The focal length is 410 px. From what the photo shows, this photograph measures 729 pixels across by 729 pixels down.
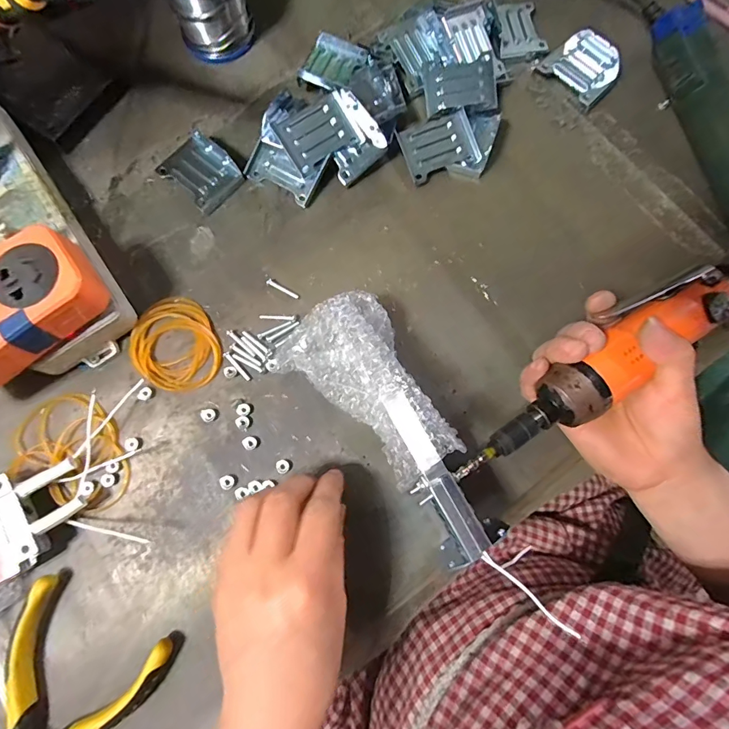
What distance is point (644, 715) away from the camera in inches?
7.26

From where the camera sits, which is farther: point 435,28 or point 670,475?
point 435,28

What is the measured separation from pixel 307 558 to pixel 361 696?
22.3 centimetres

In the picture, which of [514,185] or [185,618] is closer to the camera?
[185,618]

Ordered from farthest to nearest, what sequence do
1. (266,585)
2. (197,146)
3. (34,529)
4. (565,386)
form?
(197,146)
(34,529)
(565,386)
(266,585)

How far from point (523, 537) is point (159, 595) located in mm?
303

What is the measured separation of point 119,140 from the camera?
34.9 cm

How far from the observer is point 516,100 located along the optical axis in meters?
0.360

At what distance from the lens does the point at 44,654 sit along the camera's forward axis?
264 mm

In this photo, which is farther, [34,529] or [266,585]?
[34,529]

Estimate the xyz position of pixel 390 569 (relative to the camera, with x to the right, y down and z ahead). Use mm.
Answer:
(18, 139, 279)

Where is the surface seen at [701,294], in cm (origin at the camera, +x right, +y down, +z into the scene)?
(20.8, -4.3, 25.3)

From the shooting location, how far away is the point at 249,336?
309mm

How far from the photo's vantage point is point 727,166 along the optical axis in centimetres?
32.9

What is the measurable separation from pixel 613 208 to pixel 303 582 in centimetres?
36.3

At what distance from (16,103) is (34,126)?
2.8 cm

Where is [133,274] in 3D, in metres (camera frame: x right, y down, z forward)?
(-0.180, -0.070, 0.319)

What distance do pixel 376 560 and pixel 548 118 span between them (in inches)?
15.30

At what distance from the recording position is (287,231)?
33.4cm

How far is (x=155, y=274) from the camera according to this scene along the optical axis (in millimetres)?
322

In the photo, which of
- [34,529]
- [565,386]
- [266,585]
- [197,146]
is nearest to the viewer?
[266,585]

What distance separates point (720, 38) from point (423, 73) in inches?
10.23

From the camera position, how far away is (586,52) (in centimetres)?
36.2
